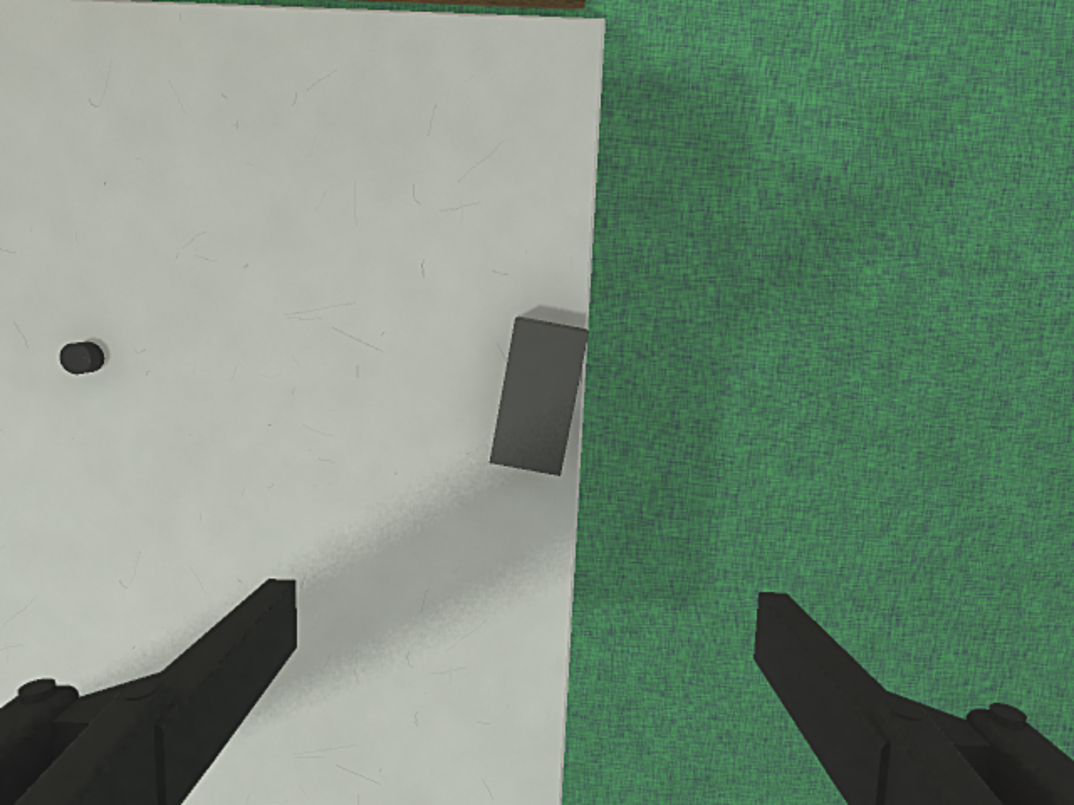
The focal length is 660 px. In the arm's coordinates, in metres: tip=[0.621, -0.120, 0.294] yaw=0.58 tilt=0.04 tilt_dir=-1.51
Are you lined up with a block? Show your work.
Block: pixel (539, 394)
Spot straight below the gripper: (540, 423)
Error right in the image: about -0.001 m
Error up in the image: about 0.016 m
Image right, in the arm's axes = (cos(yaw), sin(yaw)) = (cos(0.58), sin(0.58)) = (0.836, 0.548)
Image up, in the arm's axes = (-sin(yaw), cos(yaw)) = (-0.548, 0.836)
Move = error right * image right + error up * image up = -0.001 * (0.836, 0.548) + 0.016 * (-0.548, 0.836) = (-0.010, 0.013) m
New position = tip + move = (0.621, -0.120) + (-0.010, 0.013) = (0.611, -0.107) m
Distance to move = sqrt((-0.010)^2 + 0.013^2) = 0.016 m
Lined up (within 0.02 m)? 0.016 < 0.02, so yes
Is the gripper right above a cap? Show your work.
Cap: pixel (81, 358)
Spot straight below the gripper: (540, 423)
Error right in the image: about -0.277 m
Error up in the image: about 0.027 m
Image right, in the arm's axes = (cos(yaw), sin(yaw)) = (cos(0.58), sin(0.58)) = (0.836, 0.548)
Image up, in the arm's axes = (-sin(yaw), cos(yaw)) = (-0.548, 0.836)
Move = error right * image right + error up * image up = -0.277 * (0.836, 0.548) + 0.027 * (-0.548, 0.836) = (-0.246, -0.129) m
New position = tip + move = (0.621, -0.120) + (-0.246, -0.129) = (0.375, -0.249) m
Distance to move = sqrt((-0.246)^2 + (-0.129)^2) = 0.278 m
Lined up (within 0.02 m)? 0.278 >= 0.02, so no
